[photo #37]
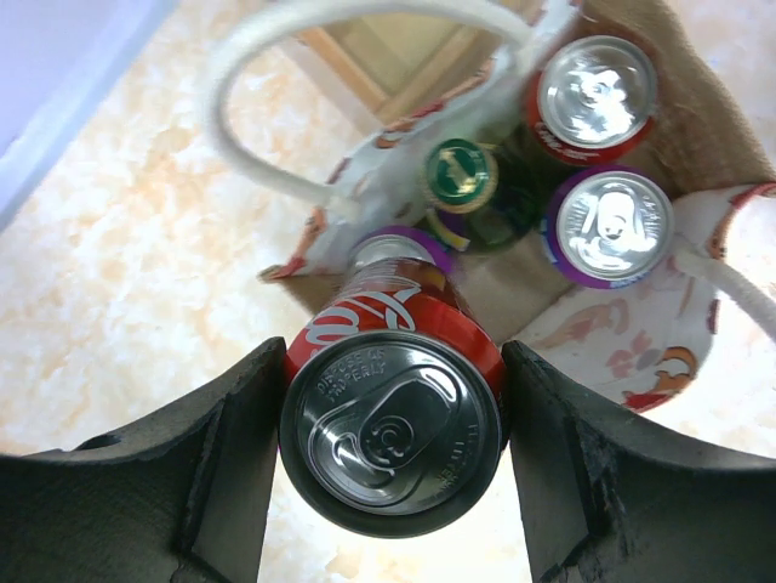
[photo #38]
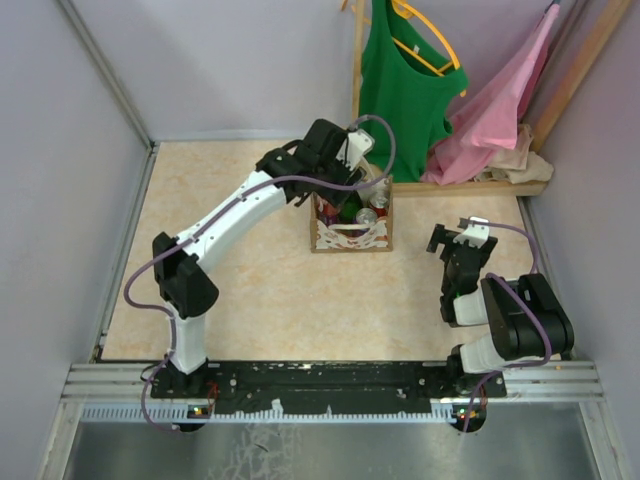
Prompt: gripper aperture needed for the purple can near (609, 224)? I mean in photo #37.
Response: Approx. 5.9 cm.

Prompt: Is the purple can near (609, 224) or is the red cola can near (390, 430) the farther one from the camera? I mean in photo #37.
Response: The purple can.

